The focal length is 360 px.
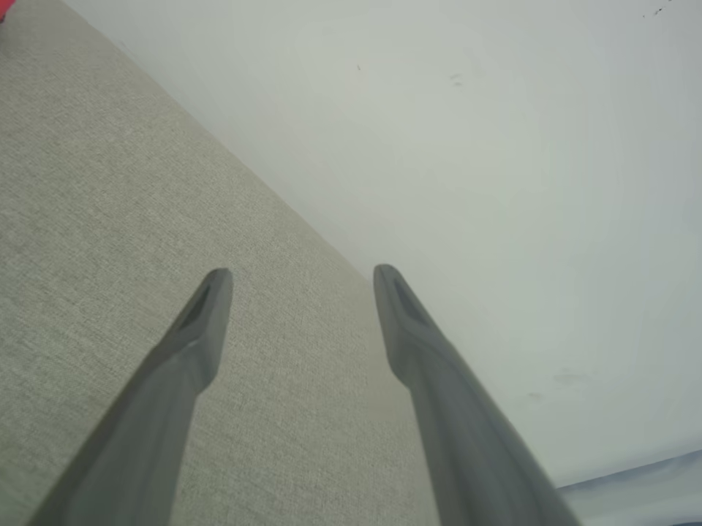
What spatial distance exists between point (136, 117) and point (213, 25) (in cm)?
27.2

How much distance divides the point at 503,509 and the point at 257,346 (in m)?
0.232

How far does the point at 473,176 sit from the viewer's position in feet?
1.980

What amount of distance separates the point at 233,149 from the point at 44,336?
47.4 cm

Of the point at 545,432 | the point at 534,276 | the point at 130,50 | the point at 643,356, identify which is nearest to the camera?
the point at 130,50

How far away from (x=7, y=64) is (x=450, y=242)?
2.064ft

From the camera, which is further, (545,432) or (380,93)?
(545,432)

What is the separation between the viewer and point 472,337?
81.0 centimetres

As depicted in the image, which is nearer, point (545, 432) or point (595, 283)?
point (595, 283)

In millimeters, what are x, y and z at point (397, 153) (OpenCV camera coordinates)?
(74, -178, 579)

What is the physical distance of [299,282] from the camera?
0.356m

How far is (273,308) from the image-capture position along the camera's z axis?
300 millimetres

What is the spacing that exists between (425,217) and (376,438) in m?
0.416

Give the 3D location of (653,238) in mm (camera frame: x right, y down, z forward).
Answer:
(546, -45, 672)

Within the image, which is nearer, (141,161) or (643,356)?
(141,161)

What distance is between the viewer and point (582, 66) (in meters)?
0.514

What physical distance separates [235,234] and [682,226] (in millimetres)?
778

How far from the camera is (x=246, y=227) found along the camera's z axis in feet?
1.109

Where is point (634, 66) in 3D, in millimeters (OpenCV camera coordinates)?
(403, -280, 513)

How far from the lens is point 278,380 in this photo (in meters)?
0.264

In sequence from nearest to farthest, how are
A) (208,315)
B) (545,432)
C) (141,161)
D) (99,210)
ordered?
(208,315)
(99,210)
(141,161)
(545,432)

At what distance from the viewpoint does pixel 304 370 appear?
29.2 cm

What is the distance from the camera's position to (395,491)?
0.304 metres
